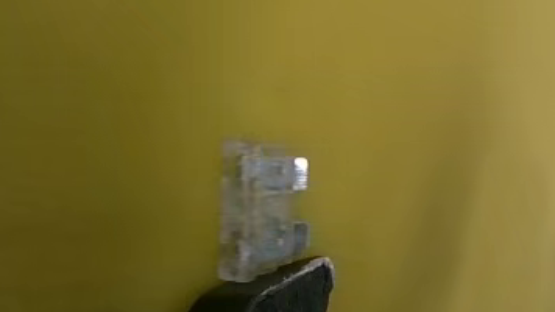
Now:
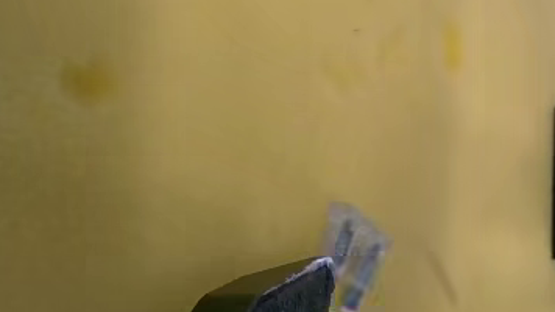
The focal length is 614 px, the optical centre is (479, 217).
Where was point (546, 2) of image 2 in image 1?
[444, 252]
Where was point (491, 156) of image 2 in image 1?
out of view
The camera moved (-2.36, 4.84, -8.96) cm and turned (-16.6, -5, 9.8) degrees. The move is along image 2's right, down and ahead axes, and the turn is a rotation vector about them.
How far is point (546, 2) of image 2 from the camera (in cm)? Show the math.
In image 1: (444, 252)
Lens distortion: small
Corrected for the turn = (444, 252) rotated by (16.6, 5, -9.8) degrees = (489, 73)
Disparity in y = 73 − 2 = 71 px
Pixels from centre = 73 − 217 = -144 px
Depth = (focal length × move down − pixels from centre × move ahead) ÷ disparity = (614 × 4.84 − (-144) × (-8.96)) ÷ 71 = (2971.76 − 1290.24) ÷ 71 = 1681.52 ÷ 71 = 23.7 cm
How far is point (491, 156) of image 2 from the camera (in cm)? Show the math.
In image 1: out of view, so can't triangulate
Depth by eye ≈ 19.0 cm
